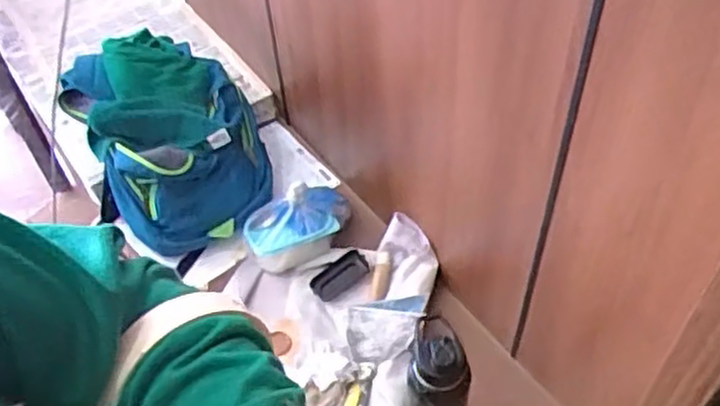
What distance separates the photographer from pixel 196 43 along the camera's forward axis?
57.72 inches

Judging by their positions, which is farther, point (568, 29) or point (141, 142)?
point (141, 142)

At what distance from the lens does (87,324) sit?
31.0cm

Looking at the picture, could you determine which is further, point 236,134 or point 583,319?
point 236,134

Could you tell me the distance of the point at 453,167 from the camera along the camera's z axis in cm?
110.6

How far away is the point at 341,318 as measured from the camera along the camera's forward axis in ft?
3.894

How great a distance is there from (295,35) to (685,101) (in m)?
0.849

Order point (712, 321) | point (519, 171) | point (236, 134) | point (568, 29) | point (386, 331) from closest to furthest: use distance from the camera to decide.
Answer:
1. point (712, 321)
2. point (568, 29)
3. point (519, 171)
4. point (386, 331)
5. point (236, 134)

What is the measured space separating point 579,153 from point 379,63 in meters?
0.468

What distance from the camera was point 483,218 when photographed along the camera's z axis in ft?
3.550

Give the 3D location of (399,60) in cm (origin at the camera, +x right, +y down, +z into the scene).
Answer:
(6.1, -22.1, 112.3)

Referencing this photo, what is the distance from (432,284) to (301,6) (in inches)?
21.37

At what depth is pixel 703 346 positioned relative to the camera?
0.849 feet

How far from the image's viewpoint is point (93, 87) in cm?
116.7

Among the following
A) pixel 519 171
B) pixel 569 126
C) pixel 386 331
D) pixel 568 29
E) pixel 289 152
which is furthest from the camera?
pixel 289 152

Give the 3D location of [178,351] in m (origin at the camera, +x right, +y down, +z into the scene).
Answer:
(-0.079, 0.065, 0.314)

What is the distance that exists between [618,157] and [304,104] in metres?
0.766

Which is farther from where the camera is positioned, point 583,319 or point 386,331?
point 386,331

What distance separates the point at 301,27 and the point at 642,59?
77.6 centimetres

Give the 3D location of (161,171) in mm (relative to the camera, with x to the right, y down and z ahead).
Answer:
(-308, -49, 1121)

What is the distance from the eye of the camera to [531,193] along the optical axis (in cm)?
91.7

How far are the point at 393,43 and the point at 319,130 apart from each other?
0.319m

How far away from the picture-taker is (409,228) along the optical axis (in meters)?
1.209
